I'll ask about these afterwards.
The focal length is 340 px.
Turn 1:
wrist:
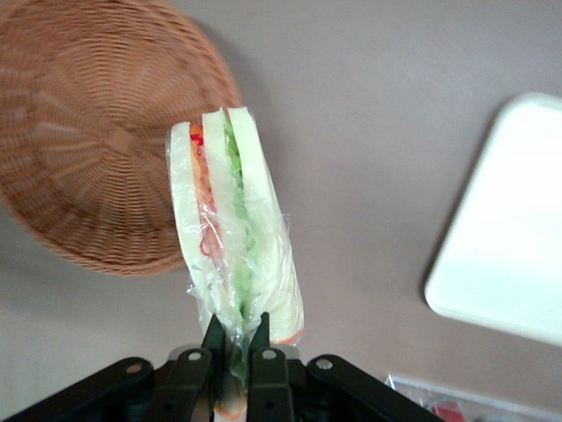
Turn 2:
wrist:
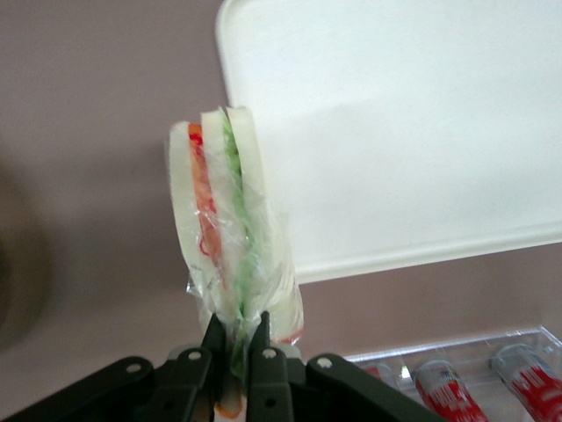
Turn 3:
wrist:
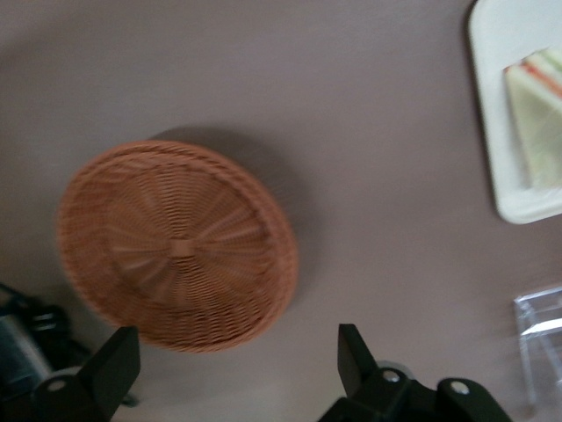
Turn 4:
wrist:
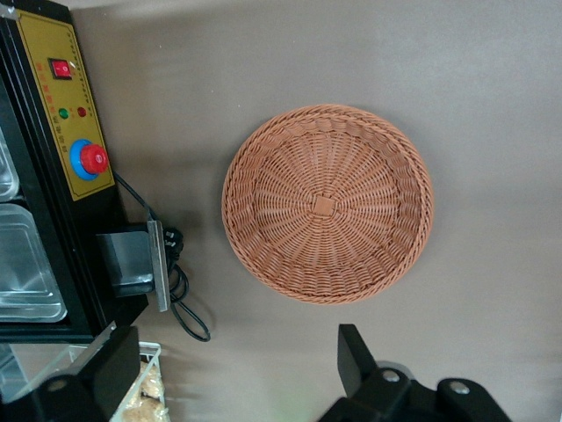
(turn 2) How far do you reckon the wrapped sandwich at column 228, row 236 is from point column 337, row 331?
About 290 millimeters apart.

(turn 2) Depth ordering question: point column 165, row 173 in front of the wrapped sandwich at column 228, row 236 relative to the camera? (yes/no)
No

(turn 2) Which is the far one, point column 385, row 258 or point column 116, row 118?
Point column 385, row 258 is more distant.

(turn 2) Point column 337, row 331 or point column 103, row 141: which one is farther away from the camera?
Point column 337, row 331 is the more distant one.

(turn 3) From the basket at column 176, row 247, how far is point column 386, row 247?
Best guess: 277 millimeters.

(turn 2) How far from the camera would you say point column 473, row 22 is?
Looks like 283 millimeters.

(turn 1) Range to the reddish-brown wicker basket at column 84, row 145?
Around 384 millimeters.

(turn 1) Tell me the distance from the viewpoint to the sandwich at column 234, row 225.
Around 142 millimeters.

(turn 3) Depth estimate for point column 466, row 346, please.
It's about 509 millimeters away.

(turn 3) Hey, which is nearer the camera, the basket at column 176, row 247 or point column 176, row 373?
The basket at column 176, row 247, it seems.

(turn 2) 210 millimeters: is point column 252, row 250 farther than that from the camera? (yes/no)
No

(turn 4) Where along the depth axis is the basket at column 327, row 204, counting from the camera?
513 millimeters or so.

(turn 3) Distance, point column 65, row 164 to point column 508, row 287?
I get 609 millimeters.

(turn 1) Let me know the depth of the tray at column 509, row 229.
Around 395 millimeters.

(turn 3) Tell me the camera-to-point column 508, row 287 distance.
I'd estimate 465 millimeters.

